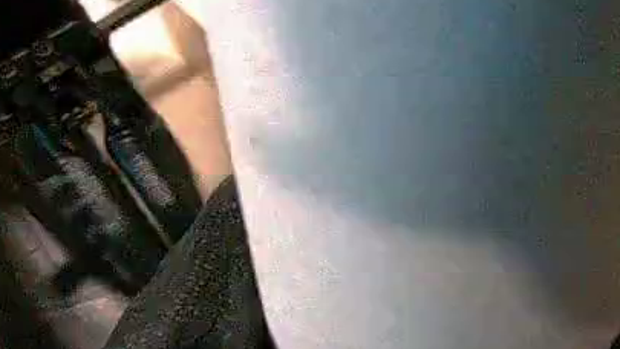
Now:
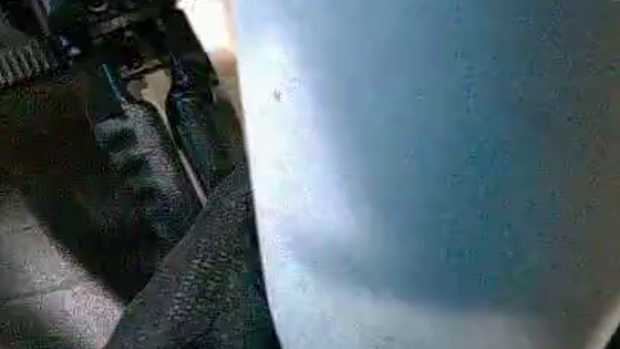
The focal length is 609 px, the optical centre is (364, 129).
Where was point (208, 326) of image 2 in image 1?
on the gripper
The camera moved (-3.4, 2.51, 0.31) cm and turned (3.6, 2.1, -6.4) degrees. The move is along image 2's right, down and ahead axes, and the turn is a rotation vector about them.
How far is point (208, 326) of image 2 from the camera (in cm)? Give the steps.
In image 1: it moves with the camera, so can't triangulate
Depth ~ 6.7 cm
